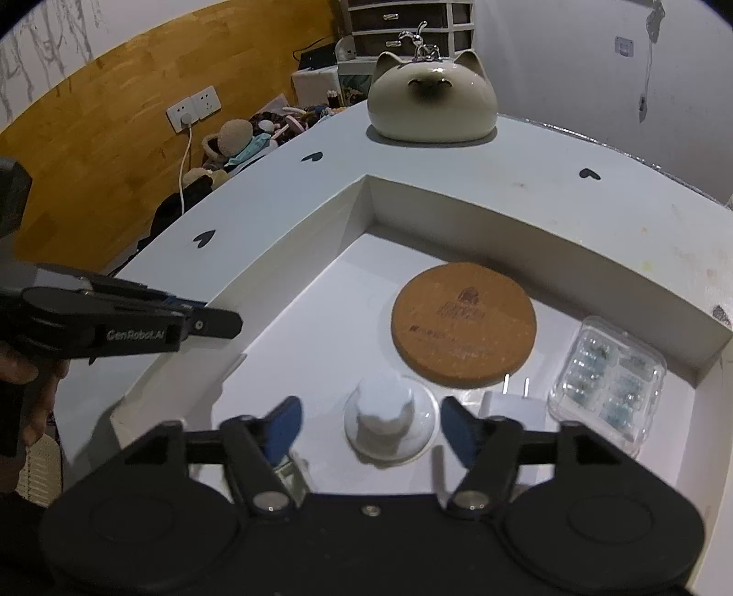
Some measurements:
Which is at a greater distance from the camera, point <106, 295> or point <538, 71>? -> point <538, 71>
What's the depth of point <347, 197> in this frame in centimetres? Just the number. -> 26.4
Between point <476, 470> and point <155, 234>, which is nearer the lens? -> point <476, 470>
